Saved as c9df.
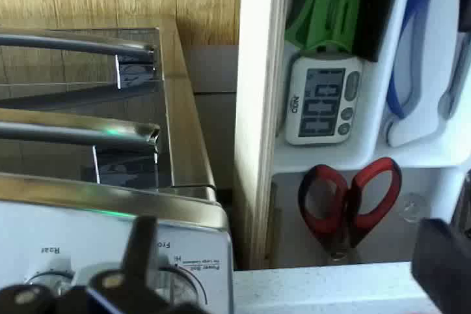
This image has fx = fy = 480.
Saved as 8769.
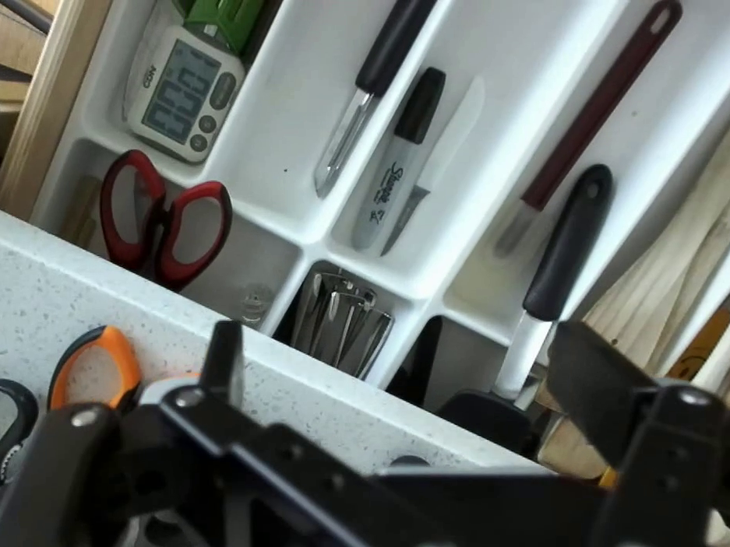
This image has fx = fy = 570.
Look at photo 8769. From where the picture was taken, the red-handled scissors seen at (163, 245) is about forty centimetres away.
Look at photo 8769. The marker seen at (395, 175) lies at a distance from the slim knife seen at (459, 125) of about six centimetres.
